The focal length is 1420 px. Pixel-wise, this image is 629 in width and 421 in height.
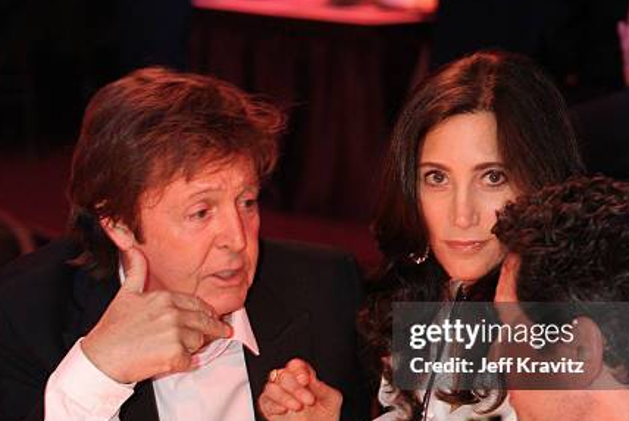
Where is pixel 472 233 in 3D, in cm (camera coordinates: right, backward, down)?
(25, -223, 4)

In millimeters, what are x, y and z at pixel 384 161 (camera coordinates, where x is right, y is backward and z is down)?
(118, -2407, -83)

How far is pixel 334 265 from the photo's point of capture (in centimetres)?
267

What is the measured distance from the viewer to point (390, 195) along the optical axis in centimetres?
237

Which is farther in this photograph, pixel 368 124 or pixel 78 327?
pixel 368 124

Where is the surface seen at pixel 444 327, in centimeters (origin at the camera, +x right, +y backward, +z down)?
(21, -223, 18)

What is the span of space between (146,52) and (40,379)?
4.68 meters

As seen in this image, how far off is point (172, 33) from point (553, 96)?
15.6ft

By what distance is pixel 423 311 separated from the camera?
93.8 inches

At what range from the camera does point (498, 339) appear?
1.89 m

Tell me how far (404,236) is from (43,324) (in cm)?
64

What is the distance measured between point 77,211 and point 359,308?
0.55 m

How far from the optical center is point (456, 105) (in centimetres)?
227

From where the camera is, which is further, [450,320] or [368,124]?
[368,124]

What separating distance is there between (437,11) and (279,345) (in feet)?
11.8

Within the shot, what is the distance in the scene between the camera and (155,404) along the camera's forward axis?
239 centimetres

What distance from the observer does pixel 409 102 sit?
2339 mm

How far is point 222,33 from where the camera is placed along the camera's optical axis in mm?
6839

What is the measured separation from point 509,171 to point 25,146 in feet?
21.5

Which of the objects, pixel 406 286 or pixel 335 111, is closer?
pixel 406 286

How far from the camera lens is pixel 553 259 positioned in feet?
5.55
